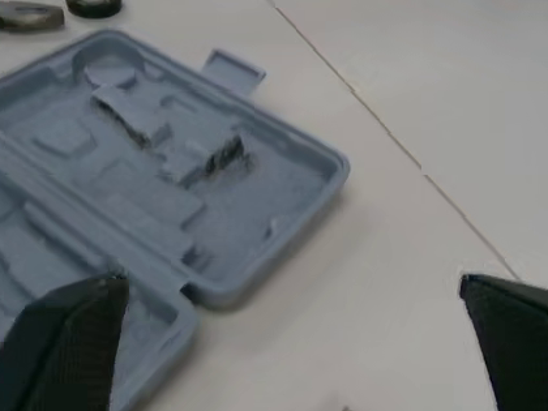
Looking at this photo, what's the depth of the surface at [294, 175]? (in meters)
About 0.301 meters.
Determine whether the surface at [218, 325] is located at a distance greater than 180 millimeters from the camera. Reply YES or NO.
YES.
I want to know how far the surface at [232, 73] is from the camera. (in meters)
About 0.331 meters.
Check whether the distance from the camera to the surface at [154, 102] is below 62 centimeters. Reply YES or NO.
YES.
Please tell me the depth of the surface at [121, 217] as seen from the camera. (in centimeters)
About 25.6 centimeters.
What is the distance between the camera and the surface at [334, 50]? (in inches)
About 16.0 inches.
